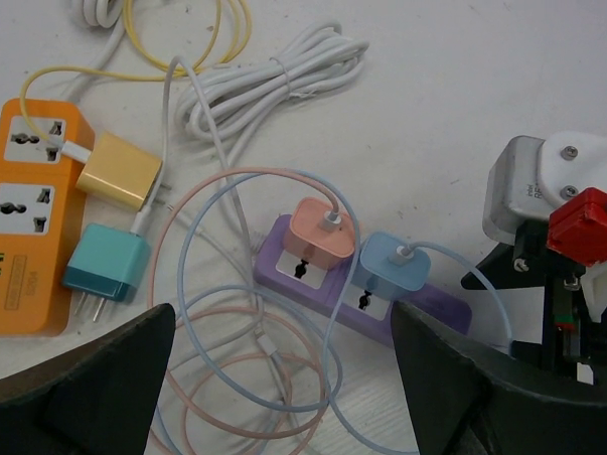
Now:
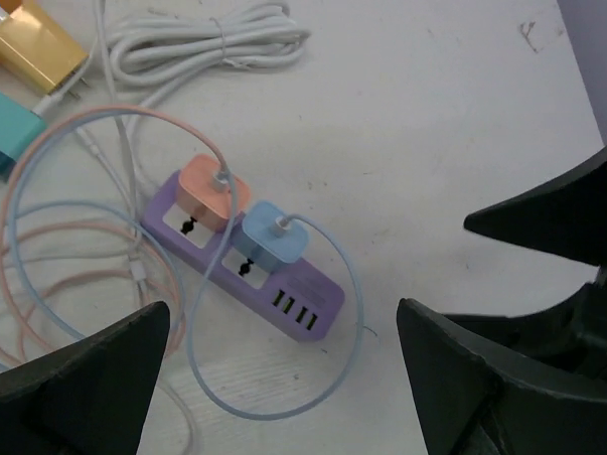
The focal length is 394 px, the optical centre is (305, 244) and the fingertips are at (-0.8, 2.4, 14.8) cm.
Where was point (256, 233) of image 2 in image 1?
[376, 266]
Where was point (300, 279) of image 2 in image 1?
[420, 301]
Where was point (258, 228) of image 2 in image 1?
[377, 260]
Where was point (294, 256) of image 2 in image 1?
[420, 282]
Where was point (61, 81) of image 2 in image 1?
[147, 193]
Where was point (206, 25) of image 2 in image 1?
[268, 66]
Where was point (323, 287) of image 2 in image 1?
[445, 305]
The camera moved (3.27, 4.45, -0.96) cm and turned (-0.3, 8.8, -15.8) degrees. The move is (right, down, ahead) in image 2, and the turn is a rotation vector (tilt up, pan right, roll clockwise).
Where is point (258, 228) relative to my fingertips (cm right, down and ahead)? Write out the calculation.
In image 1: (377, 260)
Lens distortion: small
Corrected for the turn = (377, 260) rotated by (0.3, -8.8, 15.8) degrees = (310, 268)
Shift in x = 310 − 258 = 52 px
Pixels from centre = 310 − 305 = 5 px
Depth = (focal length × move right − pixels from centre × move ahead) / shift = (394 × 3.27 − 5 × (-0.96)) / 52 = (1288.38 − (-4.8)) / 52 = 1293.18 / 52 = 24.9 cm
Right of the camera = (x − centre x) × depth / focal length = (258 − 305) × 24.9 / 394 = -3.0 cm
Down from the camera = (y − centre y) × depth / focal length = (228 − 244) × 24.9 / 394 = -1.0 cm
Offset = (right, down, depth) − fingertips = (-3.0, -1.0, 24.9) − (-0.8, 2.4, 14.8) = (-2.2, -3.4, 10.1) cm
Between the fingers? no
